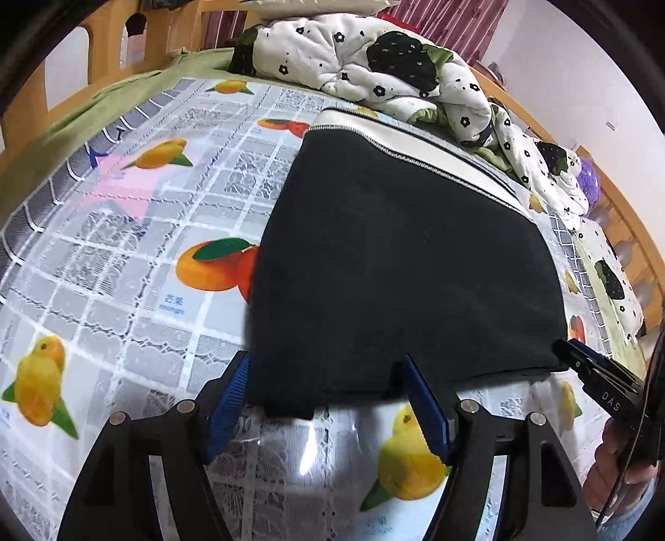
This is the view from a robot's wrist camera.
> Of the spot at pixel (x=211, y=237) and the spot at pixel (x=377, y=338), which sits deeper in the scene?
spot at pixel (x=211, y=237)
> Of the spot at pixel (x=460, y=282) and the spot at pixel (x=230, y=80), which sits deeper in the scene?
spot at pixel (x=230, y=80)
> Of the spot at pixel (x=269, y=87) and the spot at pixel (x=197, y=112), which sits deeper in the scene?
spot at pixel (x=269, y=87)
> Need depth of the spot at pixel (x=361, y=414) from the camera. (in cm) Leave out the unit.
13.2
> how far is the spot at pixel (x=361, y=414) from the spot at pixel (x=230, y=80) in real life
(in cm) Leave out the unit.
52.2
